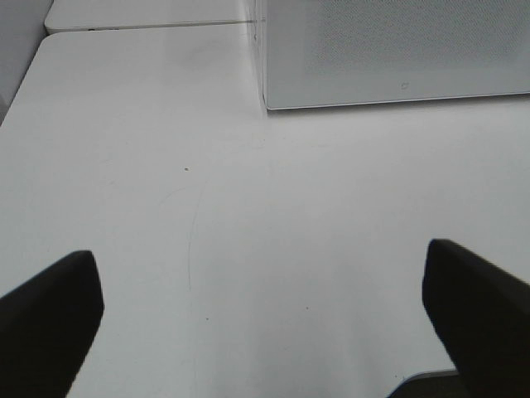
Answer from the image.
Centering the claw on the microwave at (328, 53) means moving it 0.082 meters to the right and 0.041 meters up.
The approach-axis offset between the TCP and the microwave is 0.400 meters.
